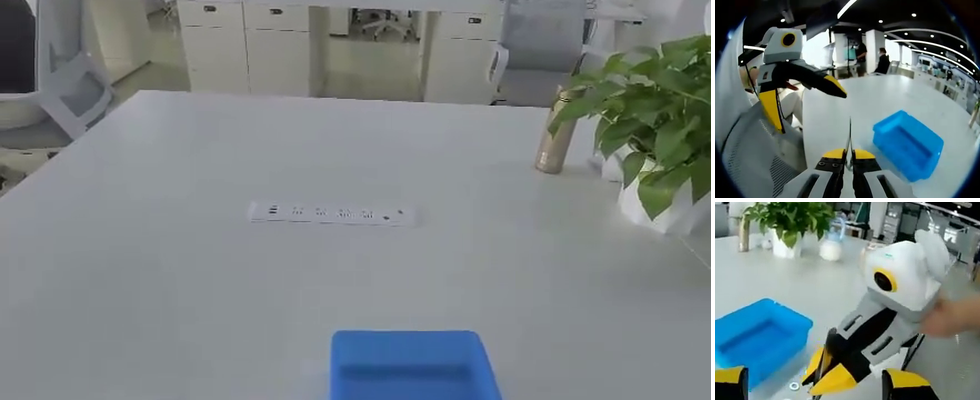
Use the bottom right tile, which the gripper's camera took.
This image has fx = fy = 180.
the blue rectangular plastic container seen at (755,333) camera range	32.1 cm
the spot at pixel (821,220) camera range	69.4 cm
the spot at pixel (809,350) camera range	32.9 cm
the spot at pixel (789,249) camera range	76.0 cm
the spot at pixel (743,344) camera range	28.6 cm
the spot at pixel (917,258) camera range	15.9 cm
